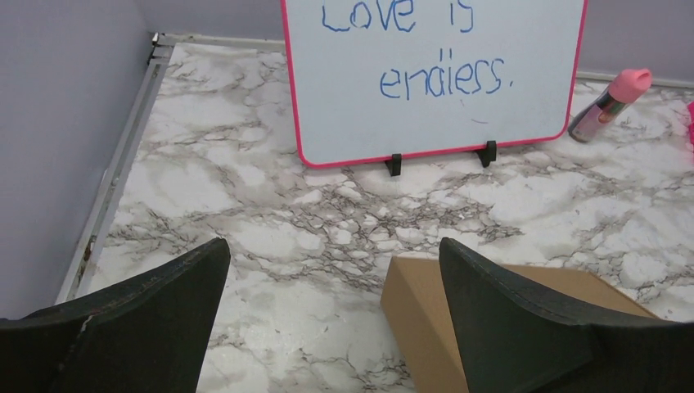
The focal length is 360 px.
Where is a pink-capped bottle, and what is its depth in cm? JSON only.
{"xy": [632, 82], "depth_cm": 48.9}
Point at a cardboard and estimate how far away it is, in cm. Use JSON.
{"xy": [412, 299], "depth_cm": 32.5}
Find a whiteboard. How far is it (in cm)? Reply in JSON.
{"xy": [427, 77], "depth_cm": 47.5}
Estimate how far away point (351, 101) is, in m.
0.46
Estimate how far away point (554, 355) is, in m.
0.07
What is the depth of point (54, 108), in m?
0.41
